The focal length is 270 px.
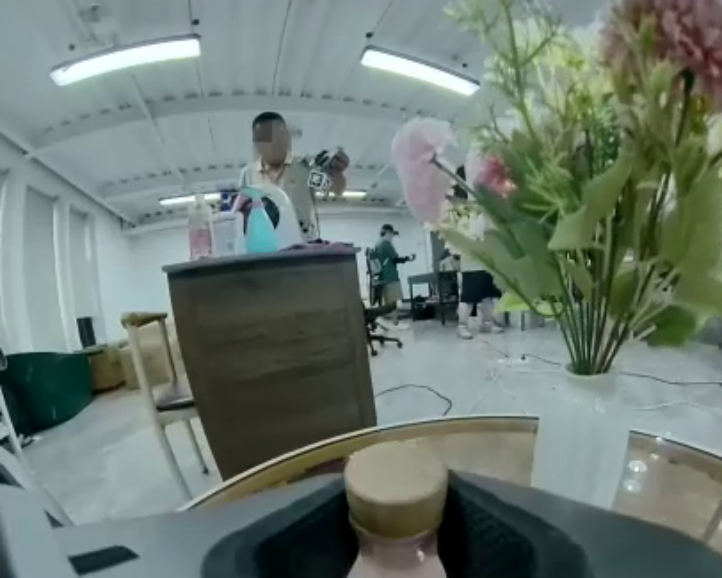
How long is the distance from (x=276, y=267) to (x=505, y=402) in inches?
48.80

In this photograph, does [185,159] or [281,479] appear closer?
[281,479]

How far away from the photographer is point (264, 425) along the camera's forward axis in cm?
62.9

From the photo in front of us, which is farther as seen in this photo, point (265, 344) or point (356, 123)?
point (356, 123)

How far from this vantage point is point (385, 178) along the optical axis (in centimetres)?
468.5

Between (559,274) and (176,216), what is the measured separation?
5828 mm

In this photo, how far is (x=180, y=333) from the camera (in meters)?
0.584

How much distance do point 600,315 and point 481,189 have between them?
0.335ft

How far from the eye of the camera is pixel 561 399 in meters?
0.126

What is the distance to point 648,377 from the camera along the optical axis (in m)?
1.003

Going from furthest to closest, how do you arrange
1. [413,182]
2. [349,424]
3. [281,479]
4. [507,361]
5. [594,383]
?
[507,361], [349,424], [281,479], [413,182], [594,383]

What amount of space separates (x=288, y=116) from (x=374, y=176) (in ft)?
6.607

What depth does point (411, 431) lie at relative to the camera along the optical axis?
330mm

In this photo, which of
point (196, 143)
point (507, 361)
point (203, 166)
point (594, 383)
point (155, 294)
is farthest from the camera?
point (155, 294)

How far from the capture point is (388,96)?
287.1cm

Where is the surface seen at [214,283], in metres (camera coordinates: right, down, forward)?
(-0.345, -0.021, 0.620)

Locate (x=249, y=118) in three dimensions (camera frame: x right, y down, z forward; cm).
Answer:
(-133.6, -203.7, 301.5)

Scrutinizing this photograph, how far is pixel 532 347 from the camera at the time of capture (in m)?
2.037

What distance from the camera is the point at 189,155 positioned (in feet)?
11.438

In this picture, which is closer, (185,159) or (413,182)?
(413,182)

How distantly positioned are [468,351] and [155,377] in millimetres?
3253

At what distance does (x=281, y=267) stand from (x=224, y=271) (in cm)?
13.5

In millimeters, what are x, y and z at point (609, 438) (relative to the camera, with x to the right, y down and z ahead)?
(139, 79, 97)
